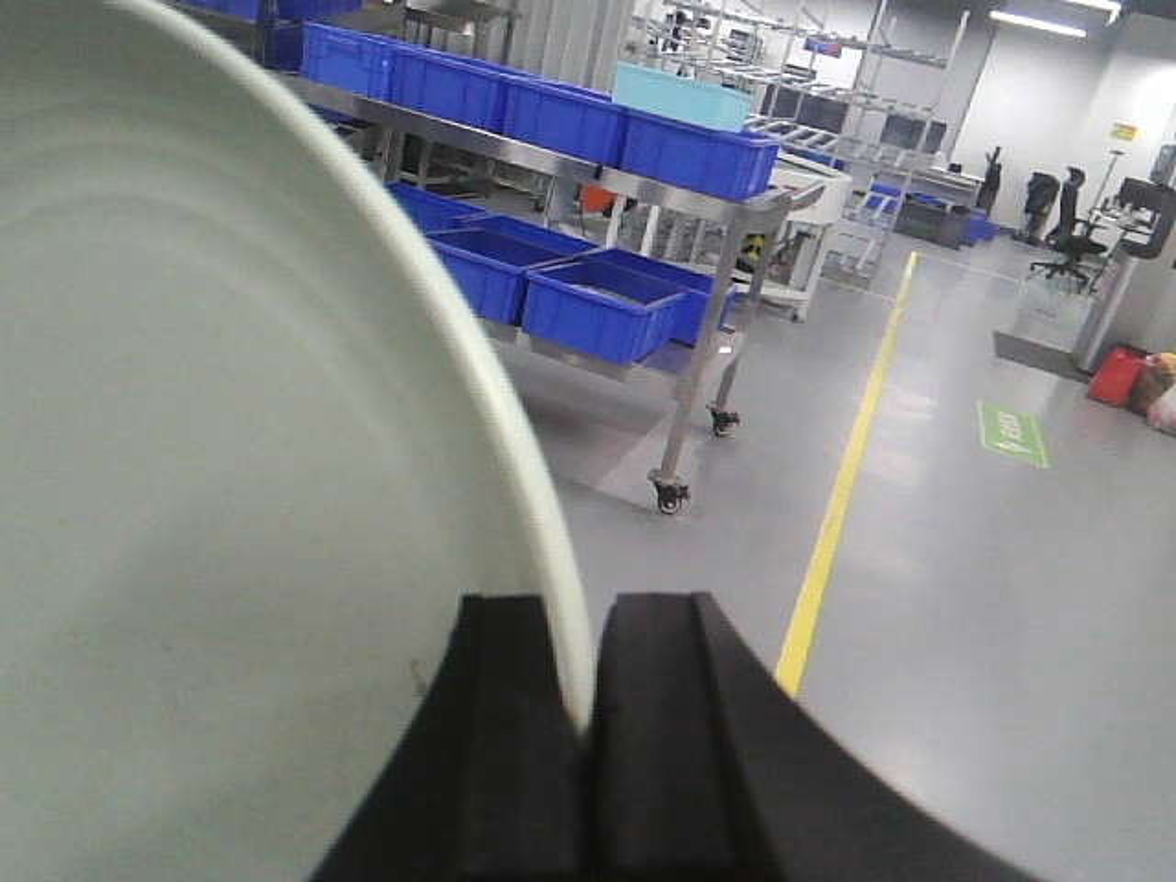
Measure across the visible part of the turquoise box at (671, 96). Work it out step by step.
Physical span ≈ 31.6 cm
Edge pixels: (615, 82), (746, 115)
Apparent span = √((746 - 615)² + (115 - 82)²) = 135 px
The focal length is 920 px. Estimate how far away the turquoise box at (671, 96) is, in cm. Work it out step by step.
Depth = focal length × physical span / apparent span = 920 × 31.6 / 135 = 215.3 cm
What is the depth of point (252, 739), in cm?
14.0
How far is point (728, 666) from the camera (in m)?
0.094
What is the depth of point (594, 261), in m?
2.642
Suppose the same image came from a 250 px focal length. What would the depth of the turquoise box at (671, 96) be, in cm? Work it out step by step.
Depth = focal length × physical span / apparent span = 250 × 31.6 / 135 = 58.5 cm
